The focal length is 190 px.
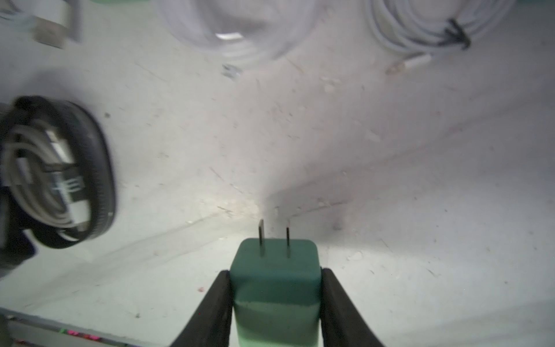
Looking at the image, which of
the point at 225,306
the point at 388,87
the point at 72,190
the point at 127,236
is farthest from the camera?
the point at 127,236

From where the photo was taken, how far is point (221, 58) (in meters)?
0.117

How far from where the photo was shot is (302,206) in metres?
0.128

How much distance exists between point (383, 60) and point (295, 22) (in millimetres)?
51

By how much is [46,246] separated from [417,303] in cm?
27.1

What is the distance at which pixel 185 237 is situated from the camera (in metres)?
0.147

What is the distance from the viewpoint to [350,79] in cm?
10.9

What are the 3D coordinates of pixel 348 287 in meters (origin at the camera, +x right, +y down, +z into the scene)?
(0.052, 0.076, 0.134)

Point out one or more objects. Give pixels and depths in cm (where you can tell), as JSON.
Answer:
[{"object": "green charger", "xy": [276, 288], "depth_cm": 8.2}, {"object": "grey cable", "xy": [421, 27]}, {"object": "counter", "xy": [390, 180], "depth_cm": 11.6}, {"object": "black-rimmed case", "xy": [60, 171], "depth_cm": 12.3}]

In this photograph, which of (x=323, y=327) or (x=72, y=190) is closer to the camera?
(x=323, y=327)

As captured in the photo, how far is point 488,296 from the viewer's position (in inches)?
4.72

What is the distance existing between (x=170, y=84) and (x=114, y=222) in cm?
11.3

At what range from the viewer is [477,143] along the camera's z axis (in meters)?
0.105

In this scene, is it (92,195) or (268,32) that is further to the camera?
(92,195)

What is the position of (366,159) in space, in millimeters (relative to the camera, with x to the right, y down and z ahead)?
(55, -6, 116)

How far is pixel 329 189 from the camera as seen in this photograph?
0.403 feet

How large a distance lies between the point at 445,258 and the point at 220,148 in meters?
0.155

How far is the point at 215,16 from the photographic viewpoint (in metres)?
0.113
